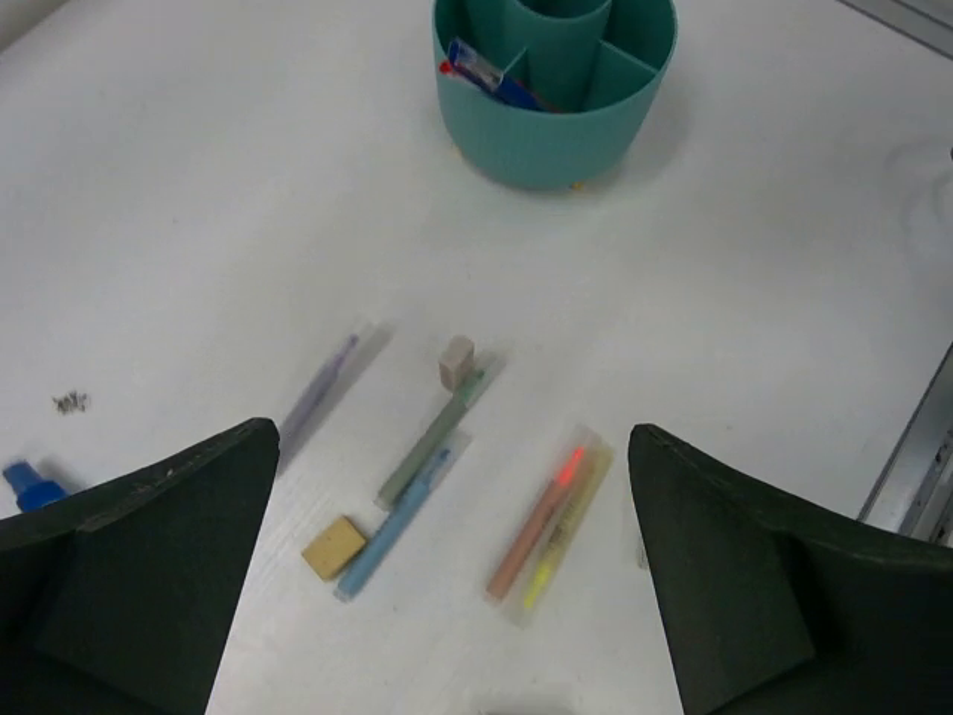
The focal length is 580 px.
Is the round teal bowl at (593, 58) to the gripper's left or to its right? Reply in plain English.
For the round teal bowl at (593, 58), it's right.
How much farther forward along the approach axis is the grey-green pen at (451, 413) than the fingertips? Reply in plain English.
Something like 13 centimetres.
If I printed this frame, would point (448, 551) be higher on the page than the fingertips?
No.
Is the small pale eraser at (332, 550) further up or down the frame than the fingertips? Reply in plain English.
In the frame, the small pale eraser at (332, 550) appears further down.
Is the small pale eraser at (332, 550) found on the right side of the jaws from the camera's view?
No.
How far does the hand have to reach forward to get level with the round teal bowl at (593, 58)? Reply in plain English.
The round teal bowl at (593, 58): 28 centimetres.
